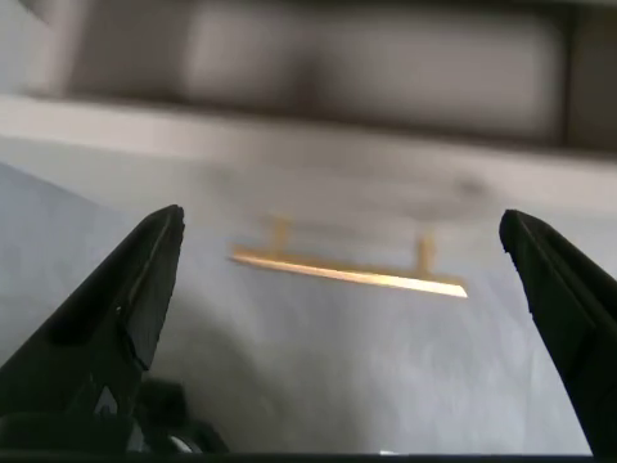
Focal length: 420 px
Prompt: Which lies at the greater depth: the spot at (14,175) or the spot at (422,322)?
Response: The spot at (14,175)

Prompt: Which lies at the greater depth: the spot at (43,217) or the spot at (492,338)?
Response: The spot at (43,217)

Prompt: Work out how far the spot at (573,430) is from the camera's viewpoint.
Response: 63 centimeters

Prompt: Quick sanity check: the spot at (176,304) more than 50 centimeters out from the camera?
Response: Yep

